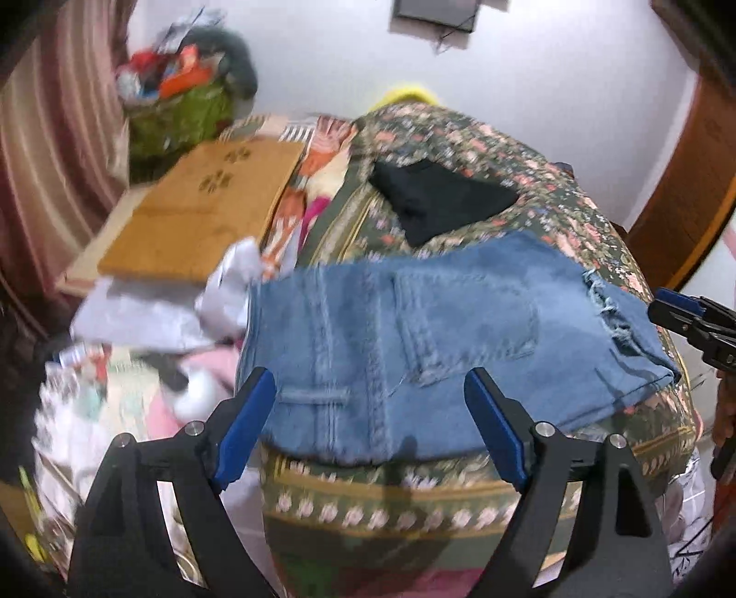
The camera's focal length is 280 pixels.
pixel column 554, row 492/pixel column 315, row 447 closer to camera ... pixel column 554, row 492
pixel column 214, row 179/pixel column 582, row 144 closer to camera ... pixel column 214, row 179
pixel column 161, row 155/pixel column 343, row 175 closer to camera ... pixel column 343, row 175
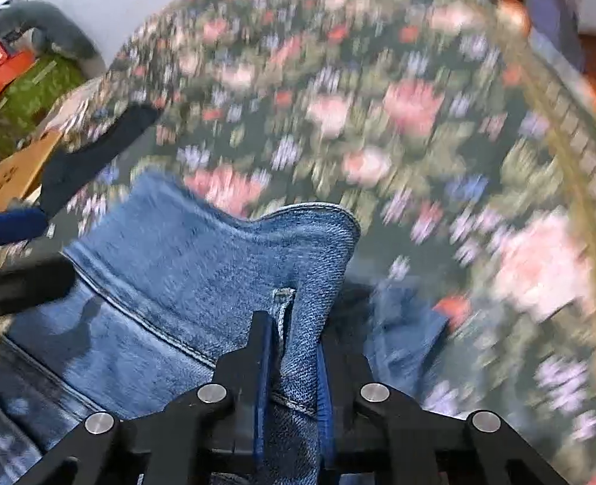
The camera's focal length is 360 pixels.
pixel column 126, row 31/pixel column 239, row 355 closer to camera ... pixel column 239, row 355
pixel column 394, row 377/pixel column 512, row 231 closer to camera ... pixel column 394, row 377
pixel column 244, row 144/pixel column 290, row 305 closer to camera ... pixel column 290, row 305
